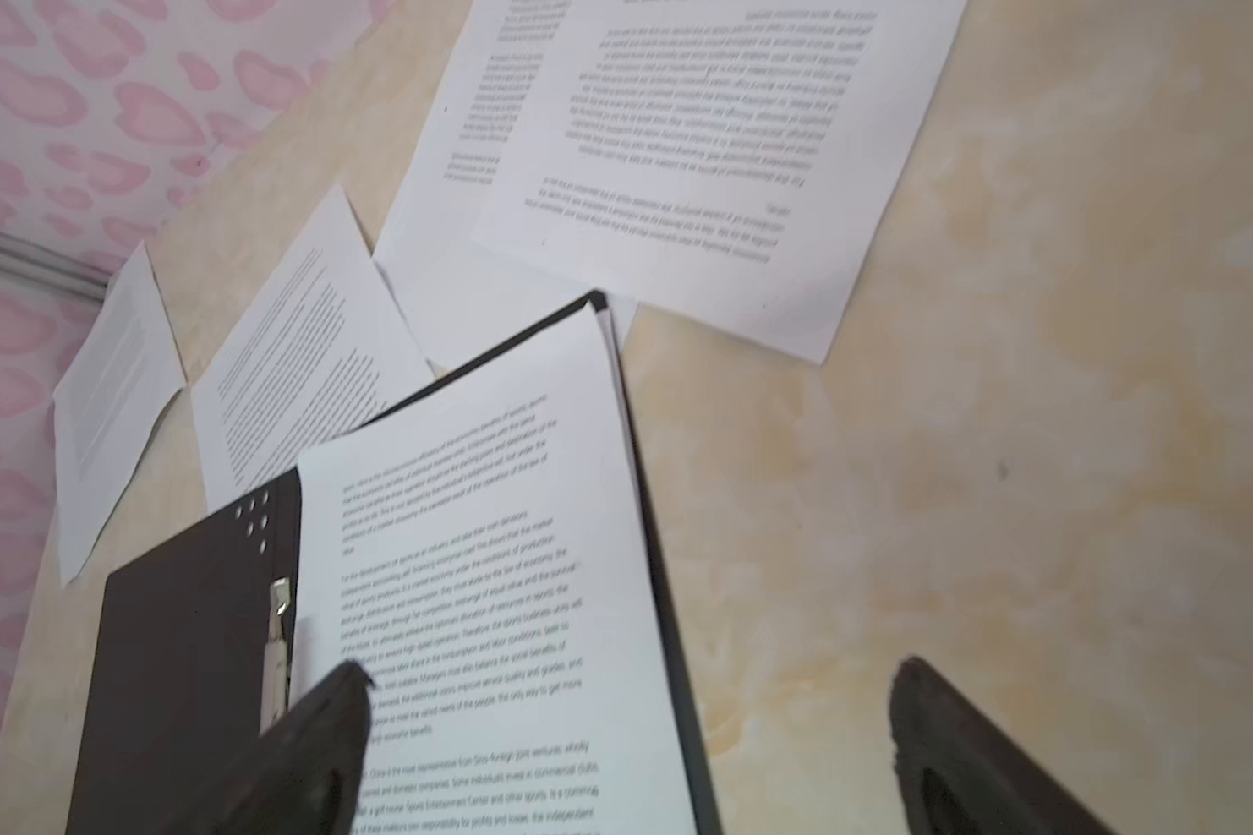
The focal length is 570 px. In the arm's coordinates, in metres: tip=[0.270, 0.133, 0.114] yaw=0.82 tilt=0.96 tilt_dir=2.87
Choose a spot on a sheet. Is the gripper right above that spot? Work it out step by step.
Sheet: pixel (734, 86)
Going straight down, the gripper lands at: (804, 644)
Gap right in the image ~ -0.005 m
Gap up in the image ~ 0.210 m
Image right, in the arm's axes = (cos(yaw), sin(yaw)) = (cos(0.82), sin(0.82)) = (0.682, 0.731)
Image up, in the arm's axes = (-sin(yaw), cos(yaw)) = (-0.731, 0.682)
Move = gap right * image right + gap up * image up = -0.005 * (0.682, 0.731) + 0.210 * (-0.731, 0.682) = (-0.157, 0.140) m
Target = tip + move = (0.270, 0.133) + (-0.157, 0.140) = (0.113, 0.273) m
Length of the move = sqrt((-0.157)**2 + 0.140**2) = 0.210 m
Lined up (within 0.02 m)? 0.210 >= 0.02, so no
